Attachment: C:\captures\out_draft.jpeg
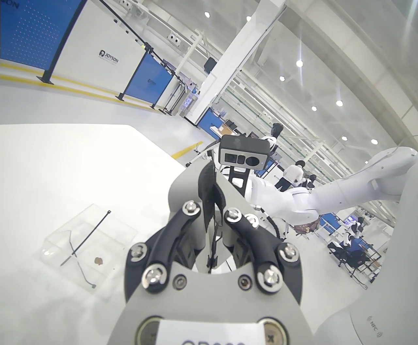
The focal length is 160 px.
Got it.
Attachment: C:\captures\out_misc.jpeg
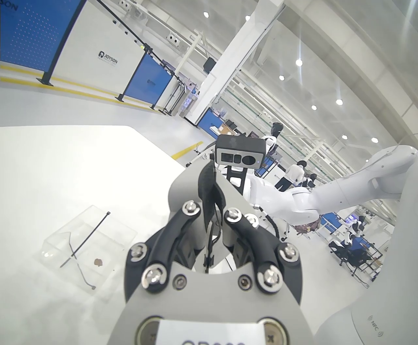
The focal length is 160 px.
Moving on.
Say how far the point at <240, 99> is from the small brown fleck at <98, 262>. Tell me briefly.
My estimate is 20.4 feet.
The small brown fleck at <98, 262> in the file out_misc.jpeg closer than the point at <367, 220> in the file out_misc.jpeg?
yes
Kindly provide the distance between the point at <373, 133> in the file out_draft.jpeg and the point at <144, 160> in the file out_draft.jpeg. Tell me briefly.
Somewhere around 20.7 feet.
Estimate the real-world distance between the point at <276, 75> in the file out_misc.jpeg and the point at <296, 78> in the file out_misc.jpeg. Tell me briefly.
I get 2.1 feet.
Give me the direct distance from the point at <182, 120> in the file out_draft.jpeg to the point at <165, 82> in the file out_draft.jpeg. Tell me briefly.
Straight line: 4.5 feet.
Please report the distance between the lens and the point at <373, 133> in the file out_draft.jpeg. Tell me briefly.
About 14.0 feet from the camera.
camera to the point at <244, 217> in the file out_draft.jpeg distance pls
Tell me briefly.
Estimated at 0.3 feet.
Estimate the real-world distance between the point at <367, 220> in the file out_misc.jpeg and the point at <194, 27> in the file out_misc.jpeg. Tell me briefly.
Estimated: 25.3 feet.
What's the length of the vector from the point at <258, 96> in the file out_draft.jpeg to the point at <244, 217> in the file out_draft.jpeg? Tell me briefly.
My estimate is 20.2 feet.
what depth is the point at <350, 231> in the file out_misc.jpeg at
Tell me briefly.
Somewhere near 12.6 feet.
